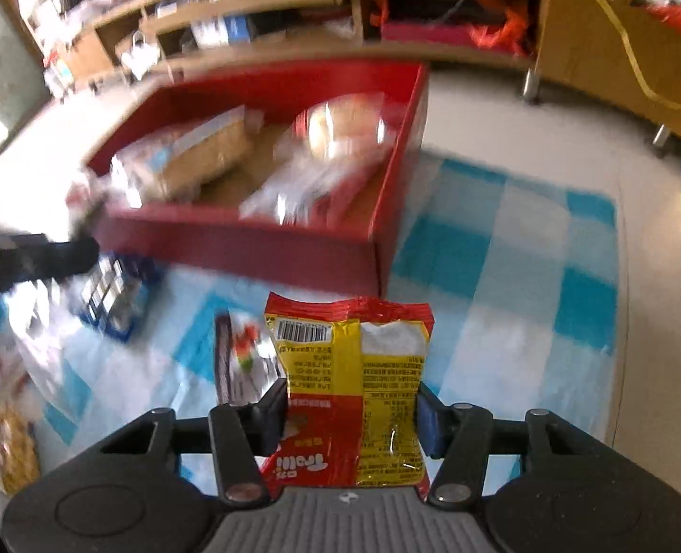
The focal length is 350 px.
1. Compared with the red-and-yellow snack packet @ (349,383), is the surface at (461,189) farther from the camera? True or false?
true
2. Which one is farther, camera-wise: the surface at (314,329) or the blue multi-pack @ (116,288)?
the blue multi-pack @ (116,288)
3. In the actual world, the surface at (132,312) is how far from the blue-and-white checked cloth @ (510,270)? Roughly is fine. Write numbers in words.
two hundred sixty-seven millimetres
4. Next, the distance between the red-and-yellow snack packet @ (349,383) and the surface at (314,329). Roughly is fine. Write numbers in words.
twenty-two millimetres
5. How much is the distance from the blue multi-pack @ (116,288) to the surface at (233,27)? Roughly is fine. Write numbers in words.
nine hundred thirty-seven millimetres
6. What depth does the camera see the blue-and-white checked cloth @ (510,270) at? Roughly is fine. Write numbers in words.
two hundred fourteen millimetres
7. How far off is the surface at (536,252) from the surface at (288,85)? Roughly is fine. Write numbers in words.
two hundred fifty millimetres
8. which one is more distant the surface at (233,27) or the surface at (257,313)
the surface at (233,27)
